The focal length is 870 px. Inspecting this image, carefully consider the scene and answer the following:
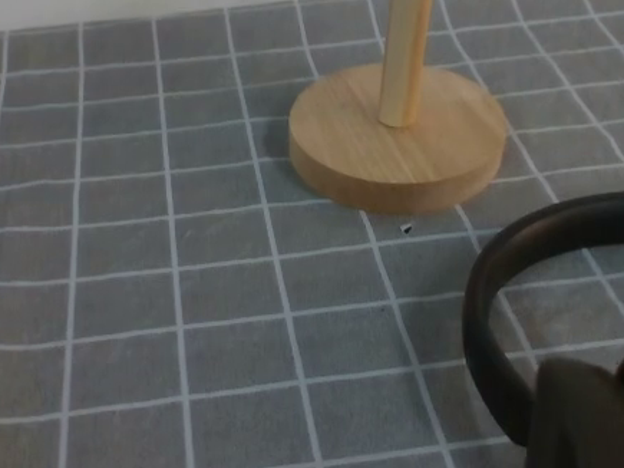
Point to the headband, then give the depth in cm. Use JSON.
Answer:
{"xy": [482, 312], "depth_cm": 36.8}

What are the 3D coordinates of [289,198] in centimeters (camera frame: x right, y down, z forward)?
(-1.3, -2.0, 48.6)

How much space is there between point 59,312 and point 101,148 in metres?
0.14

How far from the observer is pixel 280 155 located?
51.5 centimetres

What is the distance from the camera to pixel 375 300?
1.395ft

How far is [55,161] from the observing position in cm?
51.8

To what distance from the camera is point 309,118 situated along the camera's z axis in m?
0.51

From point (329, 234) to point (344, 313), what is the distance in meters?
0.06

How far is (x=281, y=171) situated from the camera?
0.50m

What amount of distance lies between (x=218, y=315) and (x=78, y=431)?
87 mm

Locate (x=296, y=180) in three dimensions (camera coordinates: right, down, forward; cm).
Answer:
(-0.9, -3.1, 49.7)

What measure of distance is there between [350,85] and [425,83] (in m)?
0.04

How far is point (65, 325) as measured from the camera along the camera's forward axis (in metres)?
0.42

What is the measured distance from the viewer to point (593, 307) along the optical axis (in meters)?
0.42

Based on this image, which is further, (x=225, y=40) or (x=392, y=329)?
(x=225, y=40)

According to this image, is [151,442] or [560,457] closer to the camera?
[560,457]

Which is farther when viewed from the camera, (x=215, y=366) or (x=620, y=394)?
(x=215, y=366)

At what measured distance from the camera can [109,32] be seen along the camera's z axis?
616 millimetres
